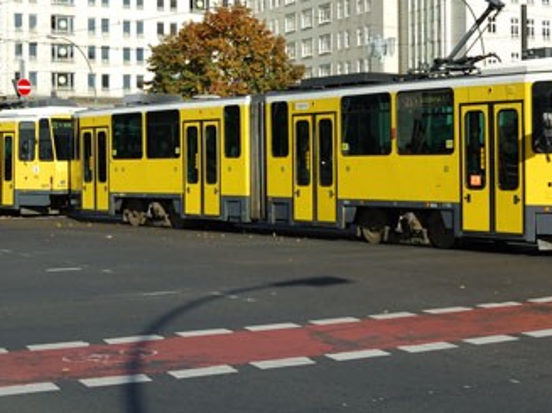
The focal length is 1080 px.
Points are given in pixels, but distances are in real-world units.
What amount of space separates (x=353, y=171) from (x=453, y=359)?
1291cm

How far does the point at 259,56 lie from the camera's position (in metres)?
64.1

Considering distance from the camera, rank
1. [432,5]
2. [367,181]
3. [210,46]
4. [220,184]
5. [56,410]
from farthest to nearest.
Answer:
1. [432,5]
2. [210,46]
3. [220,184]
4. [367,181]
5. [56,410]

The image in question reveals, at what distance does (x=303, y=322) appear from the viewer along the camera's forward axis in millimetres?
11482

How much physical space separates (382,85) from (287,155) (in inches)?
127

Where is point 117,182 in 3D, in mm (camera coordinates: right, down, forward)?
(-4293, -654, 29854)

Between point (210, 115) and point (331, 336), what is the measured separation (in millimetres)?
16026

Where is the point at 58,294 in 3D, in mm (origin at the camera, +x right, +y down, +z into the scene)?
(-2780, 1120, 14194)

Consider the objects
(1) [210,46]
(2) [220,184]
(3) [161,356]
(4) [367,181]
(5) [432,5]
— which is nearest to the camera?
(3) [161,356]

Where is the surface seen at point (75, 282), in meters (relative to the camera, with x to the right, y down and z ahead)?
(-2.80, 1.06, 15.49)

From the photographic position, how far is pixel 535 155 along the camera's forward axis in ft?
59.5

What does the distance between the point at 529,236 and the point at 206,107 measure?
10.4 m

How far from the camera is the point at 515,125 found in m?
18.5

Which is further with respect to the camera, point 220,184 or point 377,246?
point 220,184

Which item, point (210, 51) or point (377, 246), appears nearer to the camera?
point (377, 246)

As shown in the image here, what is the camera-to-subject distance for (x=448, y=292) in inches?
546

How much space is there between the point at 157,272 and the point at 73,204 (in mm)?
17736

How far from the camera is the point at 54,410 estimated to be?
7809 millimetres

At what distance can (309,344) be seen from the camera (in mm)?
10219

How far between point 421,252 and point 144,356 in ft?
35.6

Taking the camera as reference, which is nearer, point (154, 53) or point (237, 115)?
point (237, 115)

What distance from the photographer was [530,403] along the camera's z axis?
7.75m

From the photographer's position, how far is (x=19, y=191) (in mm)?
33739
